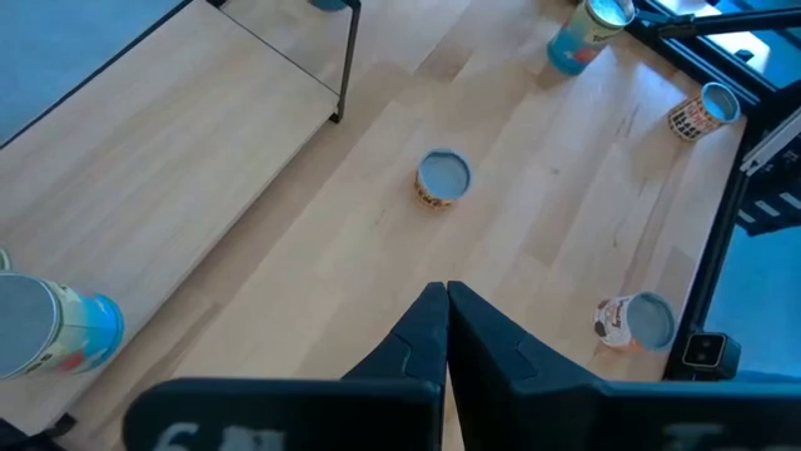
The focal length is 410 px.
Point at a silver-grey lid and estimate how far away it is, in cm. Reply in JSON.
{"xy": [29, 313], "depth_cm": 25.1}
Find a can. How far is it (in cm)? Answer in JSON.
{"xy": [63, 326], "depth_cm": 26.1}
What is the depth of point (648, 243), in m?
0.544
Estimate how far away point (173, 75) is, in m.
0.416
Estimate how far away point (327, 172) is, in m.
0.472
